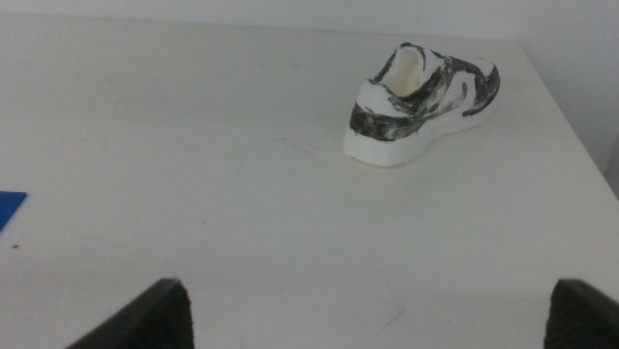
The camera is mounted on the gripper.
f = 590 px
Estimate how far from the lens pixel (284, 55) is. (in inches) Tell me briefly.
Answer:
Seen from the camera, pixel (284, 55) lies at a depth of 22.7 inches.
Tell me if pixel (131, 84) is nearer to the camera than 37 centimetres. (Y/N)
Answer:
N.
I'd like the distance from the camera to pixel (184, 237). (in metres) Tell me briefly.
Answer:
Pixel (184, 237) is at a depth of 0.359 metres.
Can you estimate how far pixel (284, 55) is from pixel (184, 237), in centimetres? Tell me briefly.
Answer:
Going straight from pixel (184, 237) to pixel (284, 55) covers 27.0 centimetres.
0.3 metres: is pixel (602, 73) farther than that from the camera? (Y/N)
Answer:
Y.
